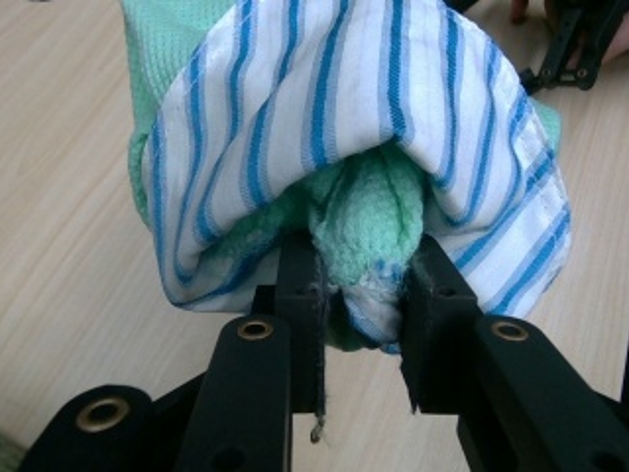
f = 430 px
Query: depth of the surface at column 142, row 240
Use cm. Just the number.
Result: 28.1
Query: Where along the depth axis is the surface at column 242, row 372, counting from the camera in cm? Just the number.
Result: 6.1
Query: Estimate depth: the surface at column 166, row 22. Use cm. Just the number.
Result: 10.6
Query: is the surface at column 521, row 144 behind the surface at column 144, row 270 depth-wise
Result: No
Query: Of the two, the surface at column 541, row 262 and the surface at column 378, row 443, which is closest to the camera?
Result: surface at column 541, row 262
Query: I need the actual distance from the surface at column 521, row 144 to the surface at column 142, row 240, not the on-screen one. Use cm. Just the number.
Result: 24.8
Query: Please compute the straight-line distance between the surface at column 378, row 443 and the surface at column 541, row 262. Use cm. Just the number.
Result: 19.0
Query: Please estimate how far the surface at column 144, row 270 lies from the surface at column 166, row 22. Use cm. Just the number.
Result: 19.8
